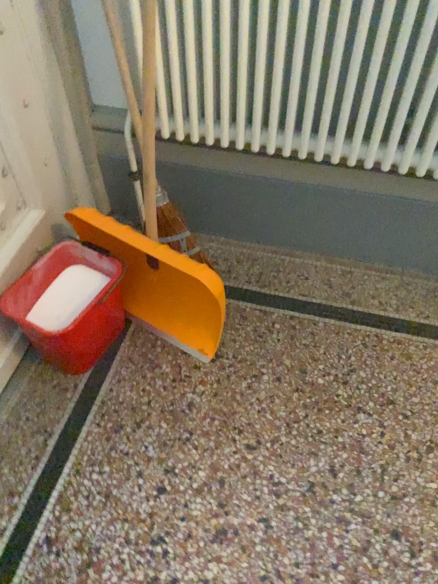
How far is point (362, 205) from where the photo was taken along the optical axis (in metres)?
1.52

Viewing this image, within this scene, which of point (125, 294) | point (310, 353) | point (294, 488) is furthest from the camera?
point (125, 294)

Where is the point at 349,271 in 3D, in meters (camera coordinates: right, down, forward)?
(0.46, -0.05, 1.69)

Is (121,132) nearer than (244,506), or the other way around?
(244,506)

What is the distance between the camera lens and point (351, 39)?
115 cm

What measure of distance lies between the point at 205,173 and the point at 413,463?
106 centimetres

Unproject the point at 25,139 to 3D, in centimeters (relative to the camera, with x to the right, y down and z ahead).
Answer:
(-52, -40, 131)

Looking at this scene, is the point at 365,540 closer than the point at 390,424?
Yes

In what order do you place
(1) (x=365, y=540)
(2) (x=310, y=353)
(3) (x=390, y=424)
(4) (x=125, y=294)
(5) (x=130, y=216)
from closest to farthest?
(1) (x=365, y=540) < (3) (x=390, y=424) < (2) (x=310, y=353) < (4) (x=125, y=294) < (5) (x=130, y=216)

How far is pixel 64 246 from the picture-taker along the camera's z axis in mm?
1440

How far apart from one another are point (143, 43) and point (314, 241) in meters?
0.89

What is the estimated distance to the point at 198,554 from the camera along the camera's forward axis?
44.5 inches

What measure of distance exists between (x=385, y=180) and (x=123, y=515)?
3.82 feet

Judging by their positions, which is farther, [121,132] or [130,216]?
[130,216]

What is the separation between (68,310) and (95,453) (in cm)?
40

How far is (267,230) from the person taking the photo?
1.71 meters

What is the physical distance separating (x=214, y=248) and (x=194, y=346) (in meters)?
0.42

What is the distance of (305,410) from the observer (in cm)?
135

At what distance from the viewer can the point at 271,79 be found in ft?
4.10

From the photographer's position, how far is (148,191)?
53.1 inches

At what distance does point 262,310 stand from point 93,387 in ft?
1.90

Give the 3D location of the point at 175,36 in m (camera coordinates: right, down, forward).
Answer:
(-0.11, -0.64, 1.24)

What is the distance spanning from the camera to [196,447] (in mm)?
1296
